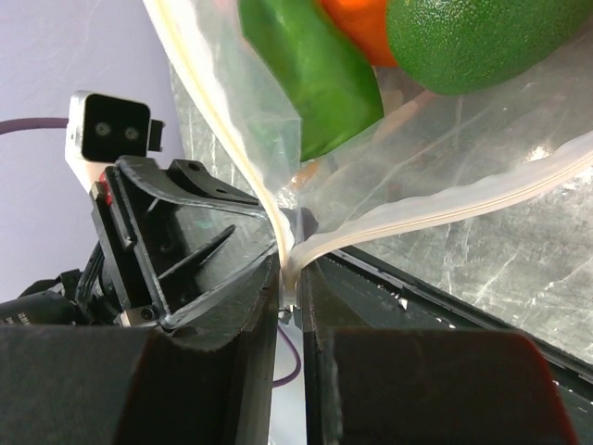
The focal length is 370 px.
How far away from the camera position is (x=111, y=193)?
0.197m

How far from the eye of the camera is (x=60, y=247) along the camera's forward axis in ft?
1.920

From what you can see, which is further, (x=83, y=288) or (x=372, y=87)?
(x=83, y=288)

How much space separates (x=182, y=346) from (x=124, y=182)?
182mm

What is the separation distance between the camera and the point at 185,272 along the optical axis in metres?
0.181

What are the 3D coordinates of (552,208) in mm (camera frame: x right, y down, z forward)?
(133, -7, 193)

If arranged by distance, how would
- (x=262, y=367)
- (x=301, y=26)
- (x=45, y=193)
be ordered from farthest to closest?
1. (x=45, y=193)
2. (x=301, y=26)
3. (x=262, y=367)

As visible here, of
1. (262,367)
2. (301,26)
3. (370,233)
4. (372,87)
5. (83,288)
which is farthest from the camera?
(83,288)

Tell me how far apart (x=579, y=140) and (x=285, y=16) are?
0.506 ft

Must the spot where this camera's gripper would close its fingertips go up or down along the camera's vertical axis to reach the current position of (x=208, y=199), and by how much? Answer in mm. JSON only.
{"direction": "up", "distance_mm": 29}

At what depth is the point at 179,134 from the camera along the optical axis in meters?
0.639

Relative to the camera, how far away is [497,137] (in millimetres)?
205

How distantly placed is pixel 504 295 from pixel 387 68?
16.9cm

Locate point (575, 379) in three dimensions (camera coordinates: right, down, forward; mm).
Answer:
(160, 94, 212)

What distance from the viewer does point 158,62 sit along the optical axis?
0.586 m

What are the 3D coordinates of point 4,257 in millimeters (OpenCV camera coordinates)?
(-453, 55, 544)

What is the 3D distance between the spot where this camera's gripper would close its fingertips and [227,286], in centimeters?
3.4

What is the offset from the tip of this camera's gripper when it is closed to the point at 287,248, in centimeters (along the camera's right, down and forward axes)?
(-0.1, -0.7, -0.6)

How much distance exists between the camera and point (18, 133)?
510 millimetres

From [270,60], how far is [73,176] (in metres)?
0.514

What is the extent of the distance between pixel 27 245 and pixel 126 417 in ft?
2.188

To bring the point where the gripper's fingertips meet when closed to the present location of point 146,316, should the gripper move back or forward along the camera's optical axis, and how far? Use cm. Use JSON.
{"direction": "forward", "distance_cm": 3.0}

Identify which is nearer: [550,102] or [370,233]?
[370,233]

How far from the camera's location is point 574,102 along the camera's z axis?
6.76 inches

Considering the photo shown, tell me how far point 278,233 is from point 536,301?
0.170 meters

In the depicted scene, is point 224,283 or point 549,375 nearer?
point 549,375

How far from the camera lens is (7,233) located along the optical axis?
0.537m
